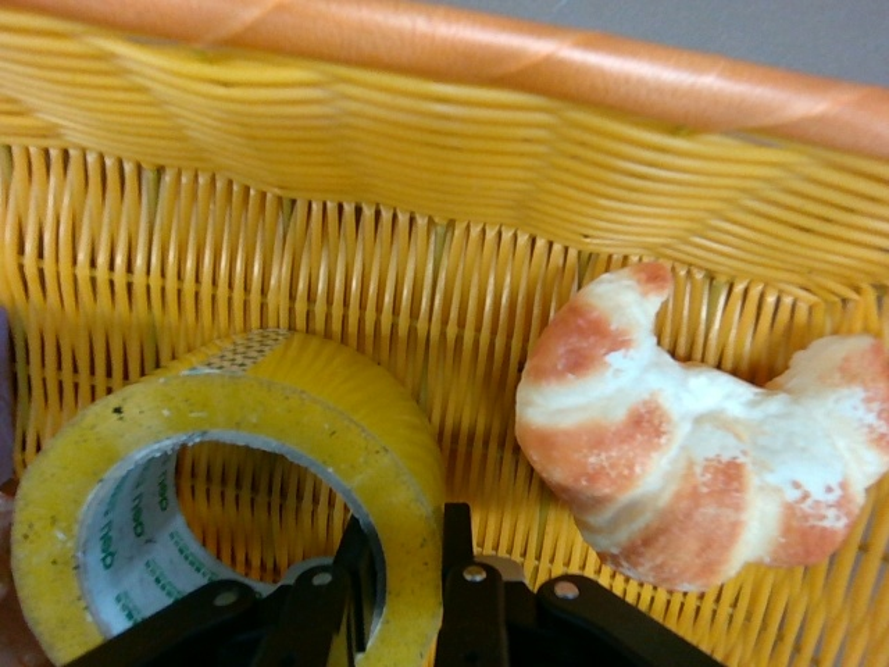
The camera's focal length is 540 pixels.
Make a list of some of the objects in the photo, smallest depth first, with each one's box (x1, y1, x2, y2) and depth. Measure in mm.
- croissant: [517, 263, 889, 591], 132 mm
- yellow wicker basket: [0, 0, 889, 666], 142 mm
- purple object: [0, 308, 14, 485], 177 mm

